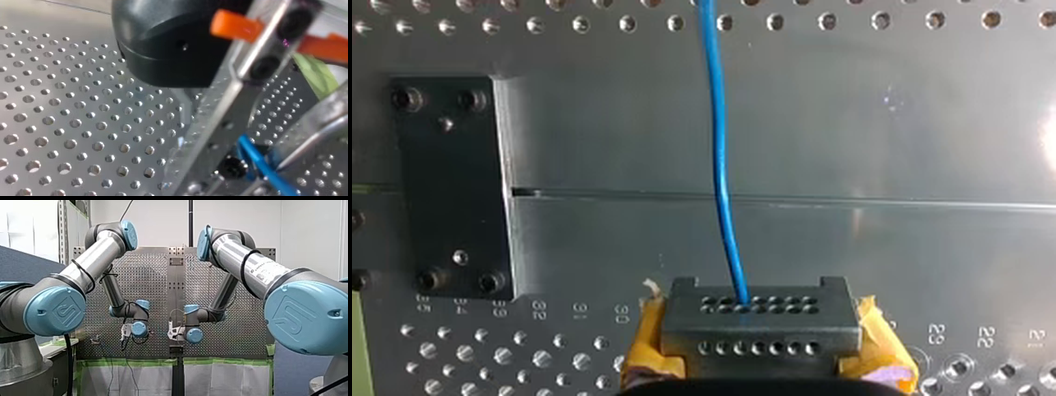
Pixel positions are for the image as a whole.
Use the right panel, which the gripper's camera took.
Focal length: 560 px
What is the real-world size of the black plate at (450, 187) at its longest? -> 9.8 cm.
